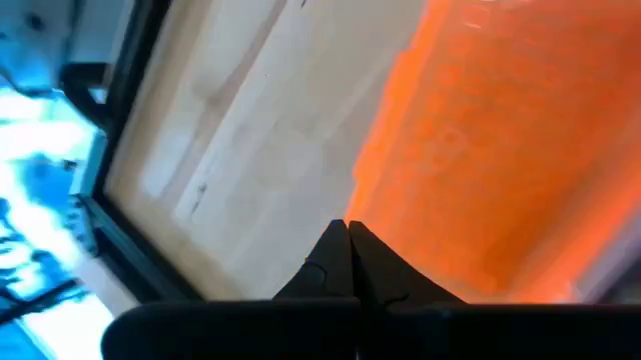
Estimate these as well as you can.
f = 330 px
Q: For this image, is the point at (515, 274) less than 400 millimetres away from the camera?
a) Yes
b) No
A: a) Yes
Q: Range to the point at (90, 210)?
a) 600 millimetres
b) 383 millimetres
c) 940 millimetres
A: b) 383 millimetres
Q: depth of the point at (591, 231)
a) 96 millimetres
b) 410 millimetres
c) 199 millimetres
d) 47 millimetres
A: c) 199 millimetres
